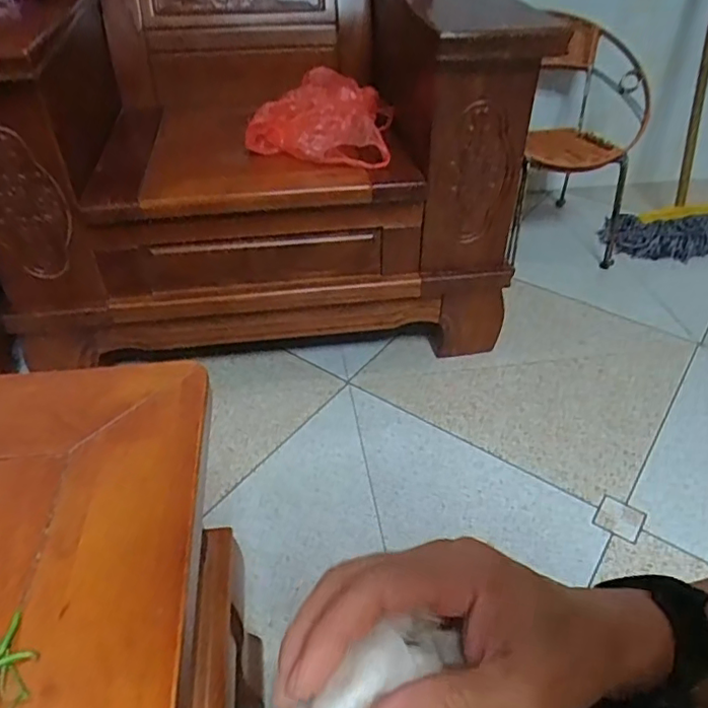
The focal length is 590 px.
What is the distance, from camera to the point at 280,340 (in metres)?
1.245

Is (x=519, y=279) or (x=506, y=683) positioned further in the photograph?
(x=519, y=279)

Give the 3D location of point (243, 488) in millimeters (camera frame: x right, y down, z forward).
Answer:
(-189, 231, 1024)

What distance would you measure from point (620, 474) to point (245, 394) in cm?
72.6

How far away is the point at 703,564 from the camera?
3.020ft

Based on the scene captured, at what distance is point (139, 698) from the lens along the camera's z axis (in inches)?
11.01

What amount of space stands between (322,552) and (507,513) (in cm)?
31.0

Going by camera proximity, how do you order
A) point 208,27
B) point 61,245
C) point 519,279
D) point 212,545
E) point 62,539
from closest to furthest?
point 62,539
point 212,545
point 61,245
point 208,27
point 519,279

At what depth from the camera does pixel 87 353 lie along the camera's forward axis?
1.133 m

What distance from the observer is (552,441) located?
1.132 metres

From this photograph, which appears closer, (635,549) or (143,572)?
(143,572)

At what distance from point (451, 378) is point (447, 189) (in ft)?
1.335

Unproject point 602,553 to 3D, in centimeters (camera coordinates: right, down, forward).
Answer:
(39.2, 31.5, 94.1)

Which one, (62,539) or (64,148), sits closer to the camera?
(62,539)

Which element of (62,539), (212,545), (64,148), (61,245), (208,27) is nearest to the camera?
(62,539)

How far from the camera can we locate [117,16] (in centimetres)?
118.1

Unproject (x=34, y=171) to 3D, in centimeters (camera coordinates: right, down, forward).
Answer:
(-47.9, -27.4, 89.3)

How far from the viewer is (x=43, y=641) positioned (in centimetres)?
29.8

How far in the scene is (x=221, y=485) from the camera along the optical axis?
3.415 ft

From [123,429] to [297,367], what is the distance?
2.774 ft

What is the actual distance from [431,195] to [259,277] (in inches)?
13.71

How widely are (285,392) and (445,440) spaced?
1.095ft

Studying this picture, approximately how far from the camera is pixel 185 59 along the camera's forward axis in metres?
1.274
